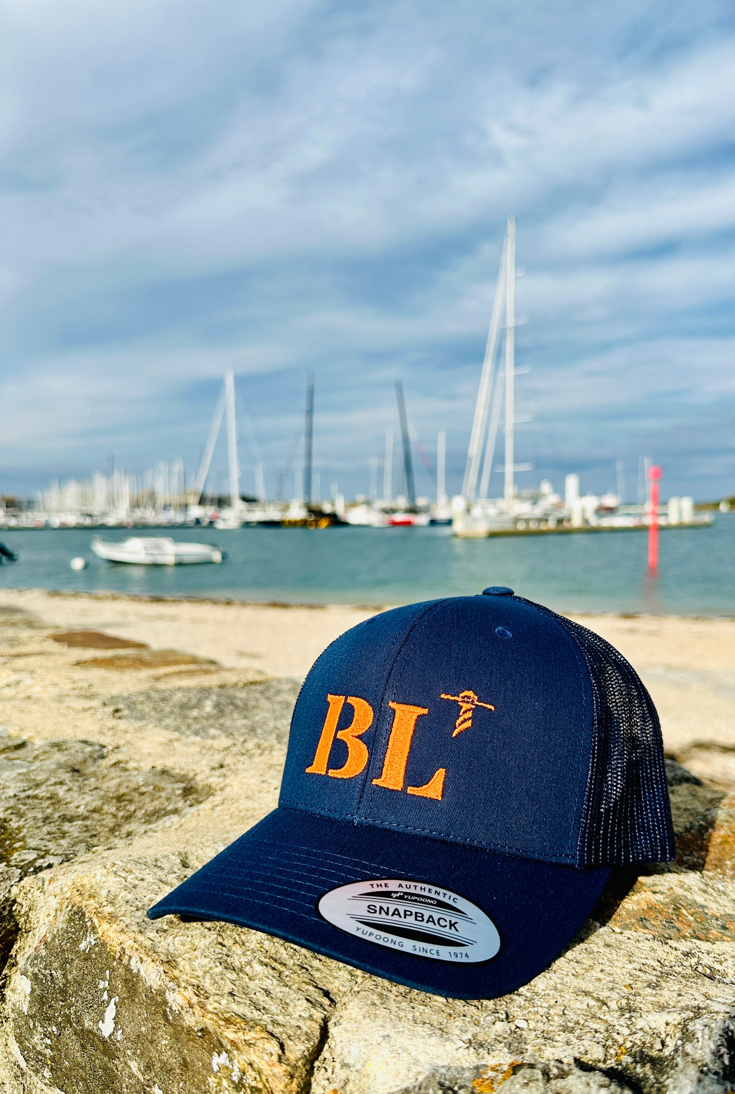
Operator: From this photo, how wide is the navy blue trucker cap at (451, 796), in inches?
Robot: Approximately 6.5in
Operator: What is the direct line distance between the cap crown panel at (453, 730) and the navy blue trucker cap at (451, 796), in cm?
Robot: Approximately 2.8cm
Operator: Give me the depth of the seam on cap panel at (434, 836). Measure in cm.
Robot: Approximately 38.8cm
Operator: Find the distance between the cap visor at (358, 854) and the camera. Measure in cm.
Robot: Approximately 38.2cm
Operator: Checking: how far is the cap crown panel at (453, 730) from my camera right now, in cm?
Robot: Approximately 40.4cm
